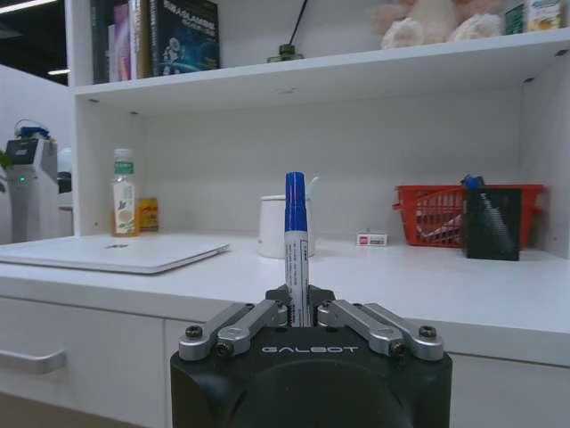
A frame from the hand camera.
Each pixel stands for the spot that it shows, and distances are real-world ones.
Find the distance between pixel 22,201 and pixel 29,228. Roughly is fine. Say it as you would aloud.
Two hundred sixteen millimetres.
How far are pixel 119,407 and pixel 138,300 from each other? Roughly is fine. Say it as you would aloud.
One hundred twenty-four millimetres.
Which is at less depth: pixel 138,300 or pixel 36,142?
Pixel 138,300.
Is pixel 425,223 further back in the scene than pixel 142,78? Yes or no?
No.
